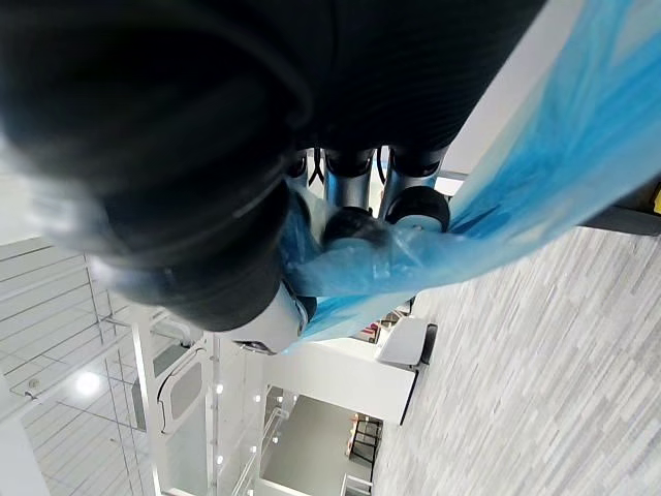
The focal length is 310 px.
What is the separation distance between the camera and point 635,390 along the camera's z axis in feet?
3.075

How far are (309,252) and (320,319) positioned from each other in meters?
0.048

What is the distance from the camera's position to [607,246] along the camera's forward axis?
122.6 centimetres

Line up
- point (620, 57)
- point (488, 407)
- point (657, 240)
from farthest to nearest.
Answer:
point (488, 407)
point (657, 240)
point (620, 57)

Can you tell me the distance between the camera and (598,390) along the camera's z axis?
3.585ft

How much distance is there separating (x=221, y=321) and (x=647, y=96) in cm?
12.9

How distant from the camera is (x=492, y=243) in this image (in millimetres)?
109

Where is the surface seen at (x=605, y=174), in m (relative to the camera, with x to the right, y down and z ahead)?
(0.085, -0.026, 0.092)

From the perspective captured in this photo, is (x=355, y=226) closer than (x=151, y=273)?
No

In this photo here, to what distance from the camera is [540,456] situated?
1313 millimetres

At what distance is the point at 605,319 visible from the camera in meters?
1.139

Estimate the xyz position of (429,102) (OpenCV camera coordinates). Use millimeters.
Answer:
(22, -33, 65)

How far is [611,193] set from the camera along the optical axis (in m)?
0.096

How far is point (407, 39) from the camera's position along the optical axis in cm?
5.0

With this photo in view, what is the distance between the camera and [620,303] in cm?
109.2

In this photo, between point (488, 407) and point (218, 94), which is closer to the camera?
point (218, 94)

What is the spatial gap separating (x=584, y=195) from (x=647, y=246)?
1378 mm

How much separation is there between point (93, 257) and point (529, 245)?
0.129 m

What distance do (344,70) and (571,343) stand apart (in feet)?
5.466

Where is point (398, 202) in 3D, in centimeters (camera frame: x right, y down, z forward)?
(2.6, -2.0, 10.6)

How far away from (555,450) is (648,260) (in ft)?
2.612

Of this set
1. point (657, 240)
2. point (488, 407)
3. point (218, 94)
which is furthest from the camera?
point (488, 407)

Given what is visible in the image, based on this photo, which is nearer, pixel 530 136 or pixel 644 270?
pixel 530 136
